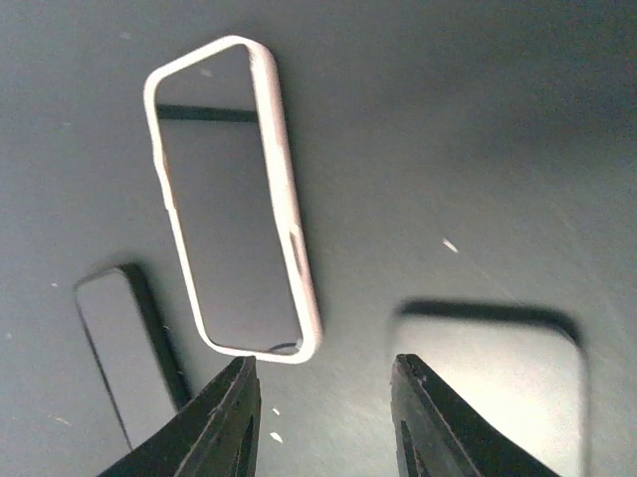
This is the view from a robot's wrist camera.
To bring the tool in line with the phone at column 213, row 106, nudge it left.
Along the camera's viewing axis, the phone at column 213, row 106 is nineteen centimetres out.
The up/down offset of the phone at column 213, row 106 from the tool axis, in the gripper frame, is five centimetres up.
